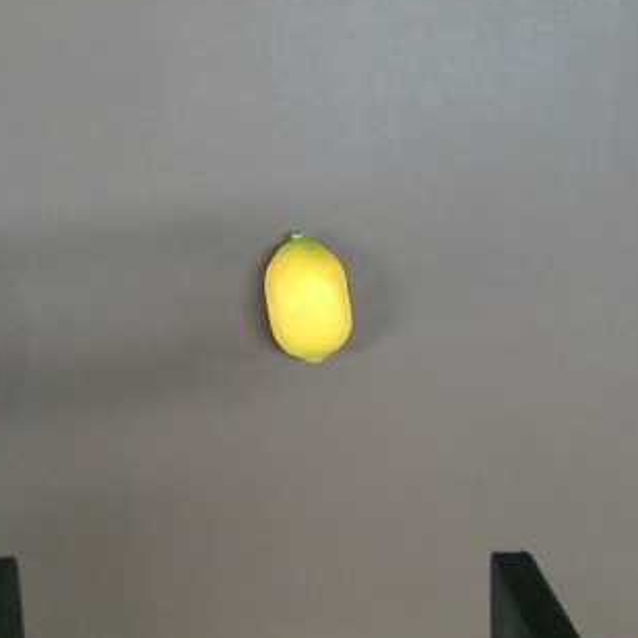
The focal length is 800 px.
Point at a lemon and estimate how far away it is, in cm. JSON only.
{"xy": [308, 300], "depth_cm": 55.1}
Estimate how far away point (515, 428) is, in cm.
62.6
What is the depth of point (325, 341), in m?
0.560
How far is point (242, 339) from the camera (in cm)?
61.4
